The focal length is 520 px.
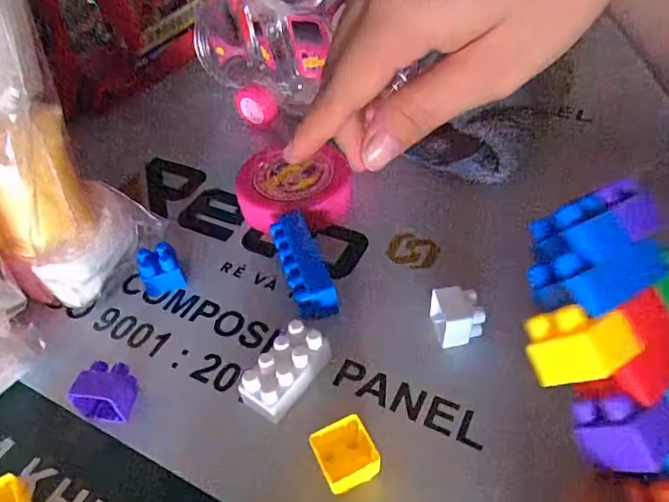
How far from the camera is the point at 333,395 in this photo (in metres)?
0.22

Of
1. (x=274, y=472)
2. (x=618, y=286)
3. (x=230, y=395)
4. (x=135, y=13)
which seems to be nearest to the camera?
(x=618, y=286)

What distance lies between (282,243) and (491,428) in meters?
0.13

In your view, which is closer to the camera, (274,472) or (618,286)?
(618,286)

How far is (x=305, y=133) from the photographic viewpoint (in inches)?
7.92

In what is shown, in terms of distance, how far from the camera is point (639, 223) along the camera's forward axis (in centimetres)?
15.8

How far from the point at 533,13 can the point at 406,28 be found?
3.7 cm

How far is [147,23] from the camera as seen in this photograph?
42.9 centimetres

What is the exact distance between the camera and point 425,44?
0.16 metres

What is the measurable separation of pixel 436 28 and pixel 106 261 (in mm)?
192

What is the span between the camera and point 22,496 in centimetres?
18.8

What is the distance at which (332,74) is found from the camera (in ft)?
0.61

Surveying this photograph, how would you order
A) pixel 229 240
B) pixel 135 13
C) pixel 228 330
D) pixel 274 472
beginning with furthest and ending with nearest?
pixel 135 13 > pixel 229 240 > pixel 228 330 > pixel 274 472

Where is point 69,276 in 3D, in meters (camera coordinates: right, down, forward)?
(-0.127, 0.012, 0.249)

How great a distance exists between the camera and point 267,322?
0.25m

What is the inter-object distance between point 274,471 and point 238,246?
126 mm

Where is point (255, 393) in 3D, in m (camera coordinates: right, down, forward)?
(-0.032, 0.058, 0.211)

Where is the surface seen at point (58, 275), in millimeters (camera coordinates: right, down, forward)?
(-131, 12, 246)

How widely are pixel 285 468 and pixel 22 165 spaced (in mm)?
160

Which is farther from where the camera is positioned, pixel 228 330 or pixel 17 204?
pixel 228 330

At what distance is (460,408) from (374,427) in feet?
0.12

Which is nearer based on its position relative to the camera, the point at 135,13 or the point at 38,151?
the point at 38,151

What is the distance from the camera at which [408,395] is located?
21.9 centimetres
